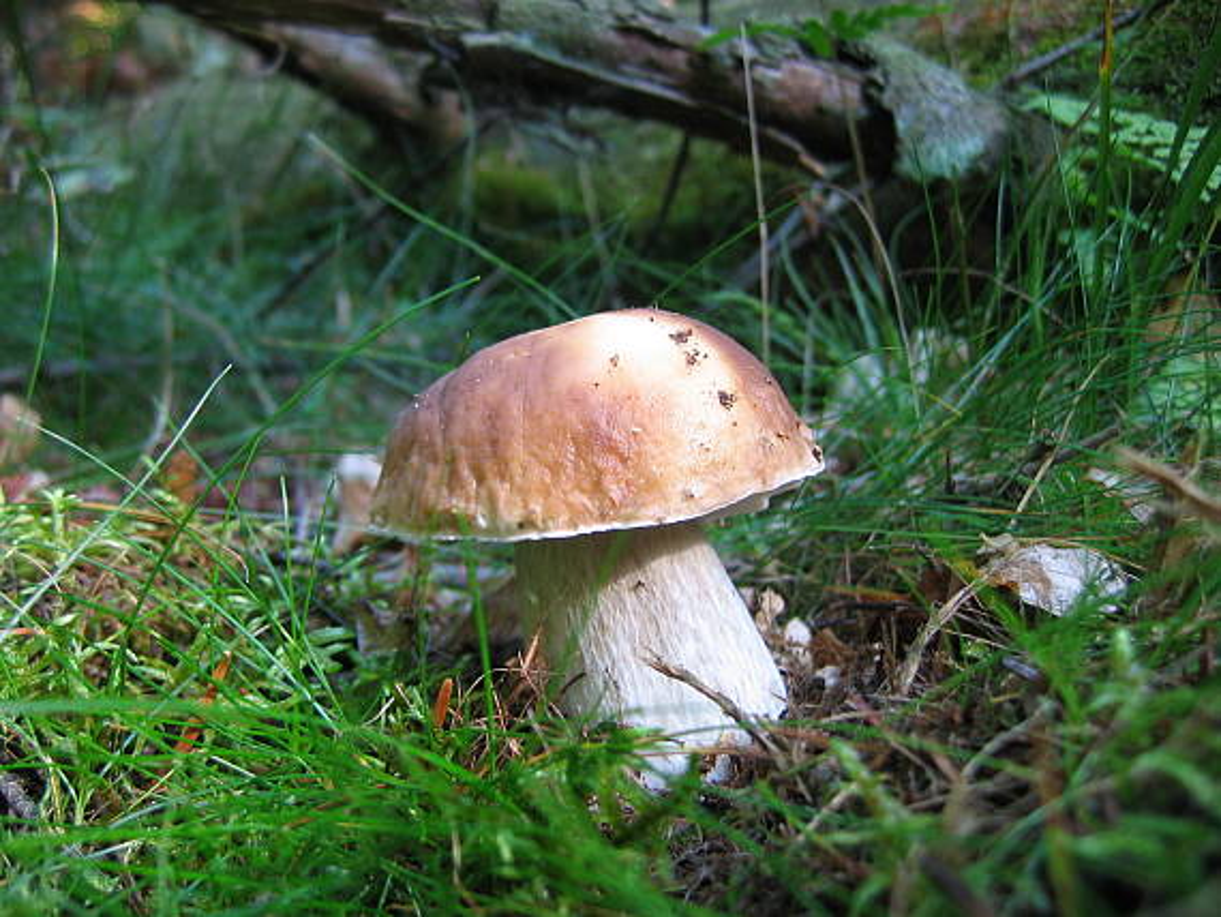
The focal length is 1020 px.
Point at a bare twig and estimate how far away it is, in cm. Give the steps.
Location: (930, 635)
Edge pixels: (896, 690), (969, 583)
Size in pixels = sqrt((969 - 896)^2 + (690 - 583)^2) = 130 px
Real size: about 3.1 cm
Depth = focal length * real size / size in pixels = 1020 * 3.1 / 130 = 24.3 cm
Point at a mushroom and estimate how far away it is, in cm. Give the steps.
Location: (613, 506)
Edge pixels: (515, 339), (746, 742)
Size in pixels = sqrt((746 - 515)^2 + (742 - 339)^2) = 465 px
Real size: about 11.7 cm
Depth = focal length * real size / size in pixels = 1020 * 11.7 / 465 = 25.7 cm
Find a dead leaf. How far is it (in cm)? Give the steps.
Location: (1052, 575)
Edge pixels: (984, 564), (1125, 588)
Size in pixels = sqrt((1125 - 984)^2 + (588 - 564)^2) = 143 px
Real size: about 3.5 cm
Depth = focal length * real size / size in pixels = 1020 * 3.5 / 143 = 25.0 cm
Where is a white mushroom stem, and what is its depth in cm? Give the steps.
Location: (643, 626)
Edge pixels: (519, 543), (774, 716)
Size in pixels = sqrt((774 - 519)^2 + (716 - 543)^2) = 308 px
Real size: about 8.5 cm
Depth = focal length * real size / size in pixels = 1020 * 8.5 / 308 = 28.1 cm
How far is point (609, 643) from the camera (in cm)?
28.0
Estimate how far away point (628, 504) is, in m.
0.24
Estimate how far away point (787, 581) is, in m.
0.34
